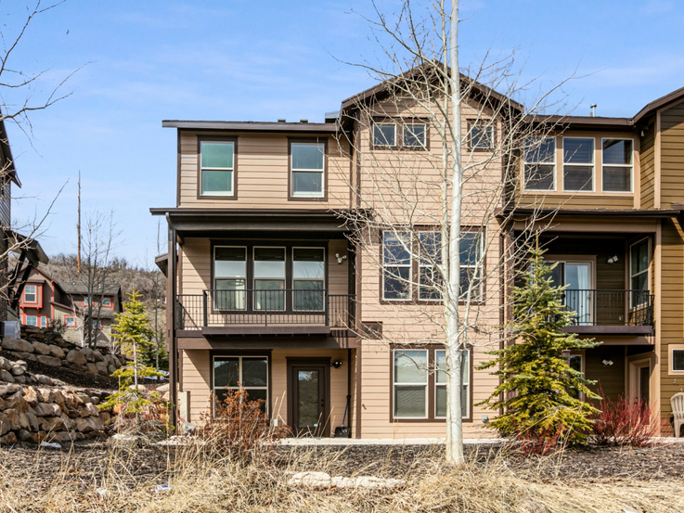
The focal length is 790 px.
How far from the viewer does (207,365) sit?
18278 mm

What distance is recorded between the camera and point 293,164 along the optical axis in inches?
738

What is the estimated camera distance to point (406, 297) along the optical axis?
1721 centimetres

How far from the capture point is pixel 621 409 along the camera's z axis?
16.1 metres

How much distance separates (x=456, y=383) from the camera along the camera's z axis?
1047cm

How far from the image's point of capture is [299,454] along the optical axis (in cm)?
925

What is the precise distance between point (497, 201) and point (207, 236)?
8.25 meters

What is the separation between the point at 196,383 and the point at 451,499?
10.9 m

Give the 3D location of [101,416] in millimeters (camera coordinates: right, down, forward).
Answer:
(-4681, 3108, 15332)

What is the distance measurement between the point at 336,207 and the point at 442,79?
656 cm

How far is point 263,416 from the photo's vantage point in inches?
394

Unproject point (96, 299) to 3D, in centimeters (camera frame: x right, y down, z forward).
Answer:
(-1512, 262, 4834)

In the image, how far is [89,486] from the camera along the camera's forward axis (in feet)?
26.1

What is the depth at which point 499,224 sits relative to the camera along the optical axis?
17966 mm

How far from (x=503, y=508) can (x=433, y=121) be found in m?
5.41

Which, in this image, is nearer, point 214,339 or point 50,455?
point 50,455

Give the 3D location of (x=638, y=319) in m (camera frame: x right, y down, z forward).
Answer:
(6.80, 1.45, 18.54)

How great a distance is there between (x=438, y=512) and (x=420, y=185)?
1008cm

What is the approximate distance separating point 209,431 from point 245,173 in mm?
10233

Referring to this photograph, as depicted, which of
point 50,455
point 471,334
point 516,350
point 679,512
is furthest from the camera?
point 471,334

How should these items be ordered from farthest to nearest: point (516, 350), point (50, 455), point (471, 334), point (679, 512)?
1. point (471, 334)
2. point (516, 350)
3. point (50, 455)
4. point (679, 512)

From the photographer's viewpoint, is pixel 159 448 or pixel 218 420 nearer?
pixel 218 420
